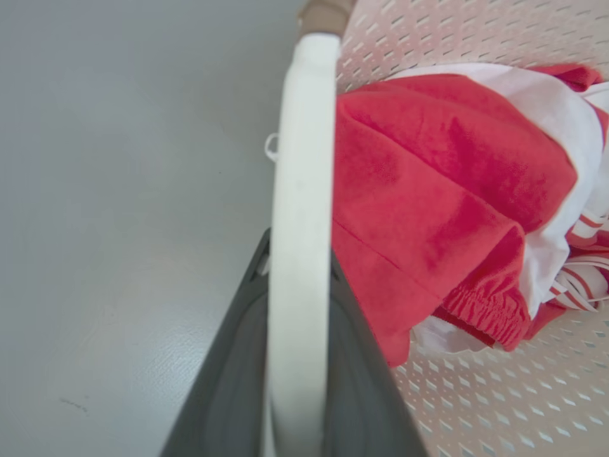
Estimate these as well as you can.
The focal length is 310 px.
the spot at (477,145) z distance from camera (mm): 144
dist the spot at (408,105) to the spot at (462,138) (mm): 29
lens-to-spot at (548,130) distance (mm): 150
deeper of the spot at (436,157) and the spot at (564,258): spot at (564,258)
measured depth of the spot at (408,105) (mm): 139
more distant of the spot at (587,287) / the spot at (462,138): spot at (587,287)
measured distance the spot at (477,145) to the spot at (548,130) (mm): 40
